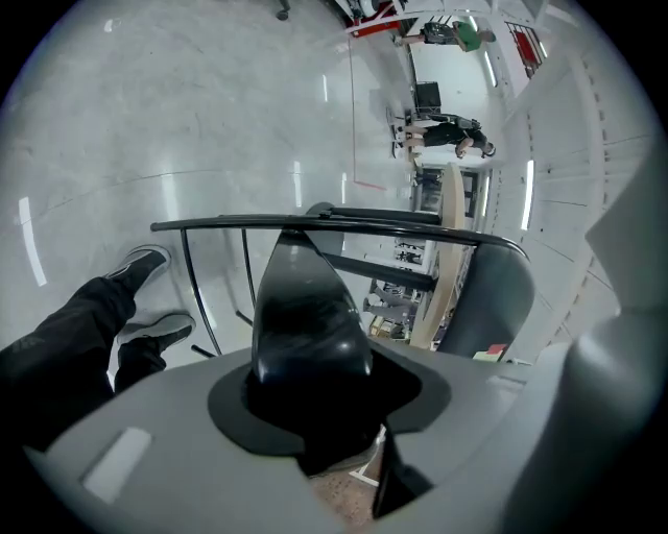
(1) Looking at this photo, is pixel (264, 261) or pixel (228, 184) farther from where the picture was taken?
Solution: pixel (264, 261)
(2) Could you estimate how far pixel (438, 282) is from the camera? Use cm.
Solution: 43.3
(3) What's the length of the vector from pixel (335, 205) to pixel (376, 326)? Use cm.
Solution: 286.2
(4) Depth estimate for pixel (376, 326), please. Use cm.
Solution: 317.8
